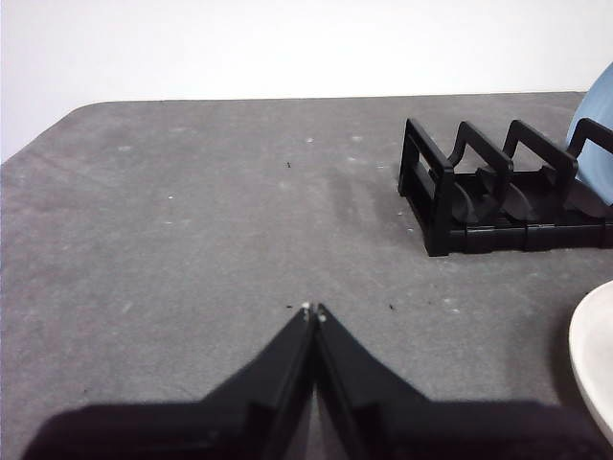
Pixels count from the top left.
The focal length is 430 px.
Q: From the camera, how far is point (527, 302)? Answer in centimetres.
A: Approximately 31.8 cm.
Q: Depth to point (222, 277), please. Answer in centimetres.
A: Approximately 34.1 cm.
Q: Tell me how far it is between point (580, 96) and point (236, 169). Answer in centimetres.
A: Approximately 62.4 cm.
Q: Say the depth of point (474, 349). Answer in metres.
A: Approximately 0.280 m.
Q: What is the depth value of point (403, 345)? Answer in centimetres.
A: Approximately 28.3 cm.
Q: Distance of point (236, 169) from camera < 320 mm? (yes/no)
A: No.
